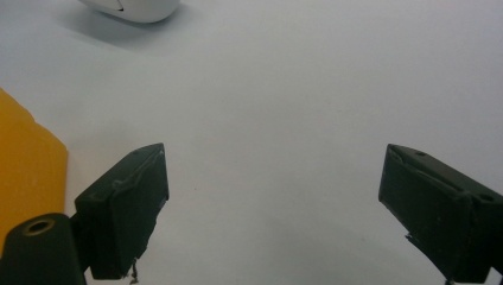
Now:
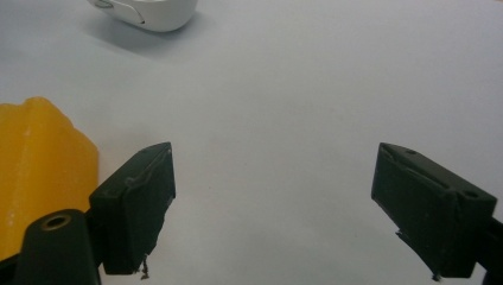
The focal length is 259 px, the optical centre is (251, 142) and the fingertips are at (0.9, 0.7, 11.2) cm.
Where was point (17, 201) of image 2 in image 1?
out of view
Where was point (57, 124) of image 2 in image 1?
[12, 116]
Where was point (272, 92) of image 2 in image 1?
[265, 86]
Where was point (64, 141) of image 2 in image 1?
[20, 136]
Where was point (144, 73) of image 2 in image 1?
[123, 65]
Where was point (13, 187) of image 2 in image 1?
out of view
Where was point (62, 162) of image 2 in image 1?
[15, 159]
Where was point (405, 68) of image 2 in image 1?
[407, 64]
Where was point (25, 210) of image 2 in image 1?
out of view
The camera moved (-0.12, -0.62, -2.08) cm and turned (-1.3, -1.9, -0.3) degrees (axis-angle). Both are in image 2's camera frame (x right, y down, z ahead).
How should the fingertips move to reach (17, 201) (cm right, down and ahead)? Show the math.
In image 1: out of view, so can't triangulate
Estimated depth ≈ 11.9 cm
Right of the camera = (x − centre x) × depth / focal length = (17 − 251) × 11.9 / 259 = -10.8 cm
Down from the camera = (y − centre y) × depth / focal length = (201 − 142) × 11.9 / 259 = 2.7 cm
Offset = (right, down, depth) − fingertips = (-10.8, 2.7, 11.9) − (0.9, 0.7, 11.2) = (-11.7, 2.0, 0.7) cm
If I closed now, would that point be between the fingertips? no
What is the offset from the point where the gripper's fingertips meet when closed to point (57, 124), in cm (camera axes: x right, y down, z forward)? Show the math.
In image 1: (12, 116)
Lens distortion: small
Corrected for the turn = (12, 116) rotated by (1.3, 1.9, 0.3) degrees = (27, 110)
Parallax in x = 27 − 57 = -30 px
Pixels from centre = 27 − 251 = -224 px
Depth = (focal length × move right − pixels from centre × move ahead) / parallax = (259 × (-0.12) − (-224) × (-2.08)) / (-30) = (-31.08 − 465.92) / (-30) = -497 / (-30) = 16.6 cm
Right of the camera ≈ -12.6 cm
Down from the camera ≈ -1.2 cm
Offset = (right, down, depth) − fingertips = (-12.6, -1.2, 16.6) − (0.9, 0.7, 11.2) = (-13.5, -1.9, 5.4) cm
If I closed now, would that point be between the fingertips? no
